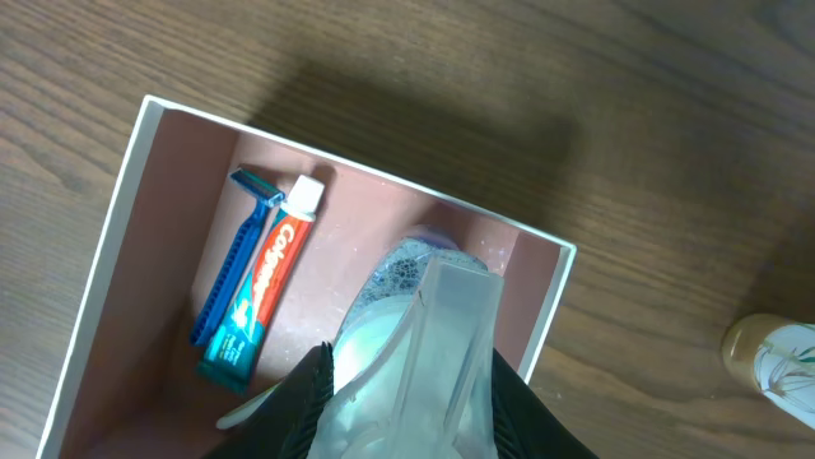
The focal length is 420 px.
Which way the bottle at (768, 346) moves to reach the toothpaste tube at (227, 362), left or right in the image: left.
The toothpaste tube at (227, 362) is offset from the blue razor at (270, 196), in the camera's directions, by 3.4 cm to the left, 10.2 cm down and 2.1 cm forward.
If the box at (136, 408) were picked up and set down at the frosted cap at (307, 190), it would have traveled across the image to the right.
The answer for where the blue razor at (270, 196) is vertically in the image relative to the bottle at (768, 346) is up.
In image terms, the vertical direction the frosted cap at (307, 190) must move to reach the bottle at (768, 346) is down.
